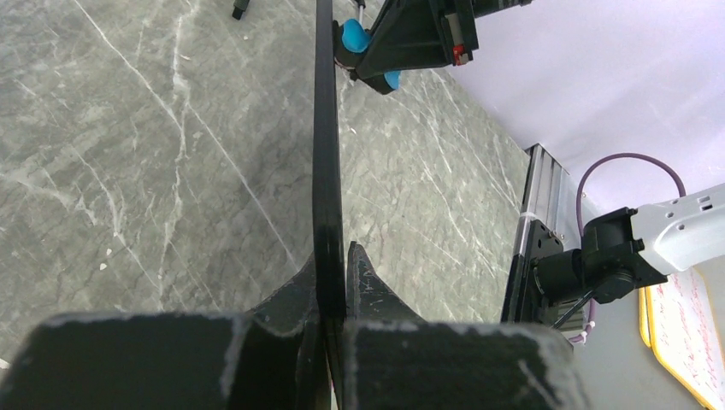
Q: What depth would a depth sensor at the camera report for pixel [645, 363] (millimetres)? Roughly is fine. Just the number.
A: 596
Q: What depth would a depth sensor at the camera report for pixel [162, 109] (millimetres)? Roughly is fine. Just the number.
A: 315
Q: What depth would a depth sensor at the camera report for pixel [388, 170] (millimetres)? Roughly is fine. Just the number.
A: 442
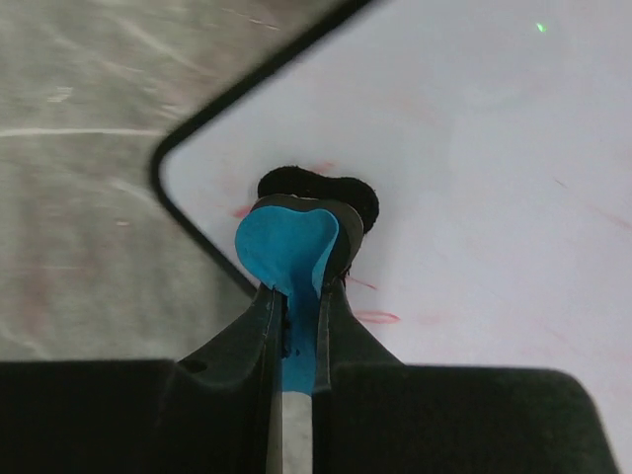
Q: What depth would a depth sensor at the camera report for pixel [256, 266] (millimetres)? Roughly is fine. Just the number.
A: 123
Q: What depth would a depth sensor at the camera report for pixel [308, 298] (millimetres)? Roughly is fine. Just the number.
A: 122
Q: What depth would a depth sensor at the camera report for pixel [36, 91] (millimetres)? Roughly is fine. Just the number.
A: 136
